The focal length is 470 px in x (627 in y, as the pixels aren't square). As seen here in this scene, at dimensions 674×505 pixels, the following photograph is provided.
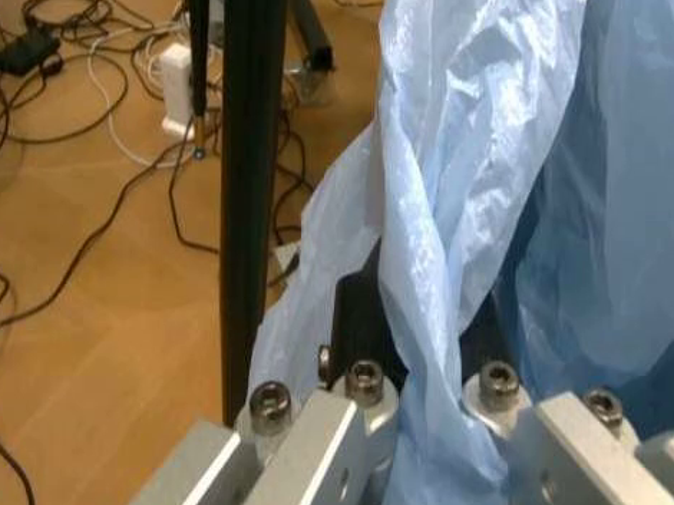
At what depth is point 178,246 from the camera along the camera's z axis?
1.035 meters

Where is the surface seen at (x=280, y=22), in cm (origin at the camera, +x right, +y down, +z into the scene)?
(-4.0, -12.5, 34.1)

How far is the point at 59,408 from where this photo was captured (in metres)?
0.804

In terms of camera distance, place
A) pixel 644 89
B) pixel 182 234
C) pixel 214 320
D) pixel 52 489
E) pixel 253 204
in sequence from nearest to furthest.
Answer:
pixel 644 89 → pixel 253 204 → pixel 52 489 → pixel 214 320 → pixel 182 234

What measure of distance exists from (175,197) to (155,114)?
274mm

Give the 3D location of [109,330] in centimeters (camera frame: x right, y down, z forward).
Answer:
(-42.3, 11.0, 89.7)

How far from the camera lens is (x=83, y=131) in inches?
48.22

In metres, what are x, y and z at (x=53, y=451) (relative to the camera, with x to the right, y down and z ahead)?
(-0.449, 0.237, 0.764)

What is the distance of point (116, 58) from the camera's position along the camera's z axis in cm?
143.1

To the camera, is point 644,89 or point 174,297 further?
point 174,297

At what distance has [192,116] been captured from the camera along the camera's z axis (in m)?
1.183

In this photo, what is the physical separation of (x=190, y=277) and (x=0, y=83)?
762 millimetres

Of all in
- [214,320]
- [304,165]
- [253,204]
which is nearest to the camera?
[253,204]

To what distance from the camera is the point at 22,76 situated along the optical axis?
4.337 feet

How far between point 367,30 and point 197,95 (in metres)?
0.817

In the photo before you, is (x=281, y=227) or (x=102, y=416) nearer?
(x=102, y=416)

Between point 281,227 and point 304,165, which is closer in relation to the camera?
point 281,227

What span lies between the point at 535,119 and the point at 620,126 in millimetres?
32

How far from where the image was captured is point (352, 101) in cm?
144.4

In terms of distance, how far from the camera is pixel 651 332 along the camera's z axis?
0.418ft

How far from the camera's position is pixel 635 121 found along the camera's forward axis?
11.8 cm

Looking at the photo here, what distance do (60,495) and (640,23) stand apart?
0.849 meters

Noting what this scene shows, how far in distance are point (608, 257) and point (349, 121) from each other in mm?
1286
